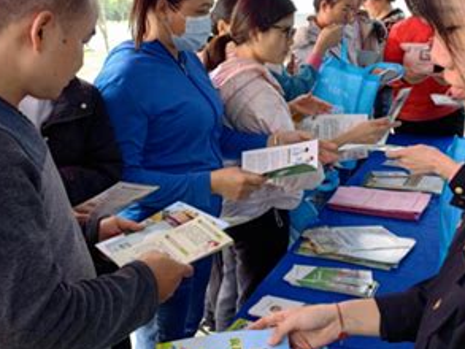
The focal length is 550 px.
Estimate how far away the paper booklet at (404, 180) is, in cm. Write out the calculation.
Endpoints: (366, 177), (445, 185)
Actual span ≈ 33.3 cm
Span in pixels = sqrt((445 - 366)^2 + (185 - 177)^2) = 79 px
Depth = focal length * actual span / span in pixels = 550 * 33.3 / 79 = 231.8 cm
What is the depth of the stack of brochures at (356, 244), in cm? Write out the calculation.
Endpoints: (303, 232), (409, 253)
Actual span ≈ 33.8 cm
Span in pixels = sqrt((409 - 303)^2 + (253 - 232)^2) = 108 px
Depth = focal length * actual span / span in pixels = 550 * 33.8 / 108 = 172.1 cm
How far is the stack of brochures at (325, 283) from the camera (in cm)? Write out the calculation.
Endpoints: (283, 277), (378, 286)
Actual span ≈ 26.1 cm
Span in pixels = sqrt((378 - 283)^2 + (286 - 277)^2) = 95 px
Depth = focal length * actual span / span in pixels = 550 * 26.1 / 95 = 151.1 cm
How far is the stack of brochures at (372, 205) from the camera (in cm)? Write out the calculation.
Endpoints: (330, 198), (426, 207)
Actual span ≈ 36.7 cm
Span in pixels = sqrt((426 - 330)^2 + (207 - 198)^2) = 96 px
Depth = focal length * actual span / span in pixels = 550 * 36.7 / 96 = 210.3 cm
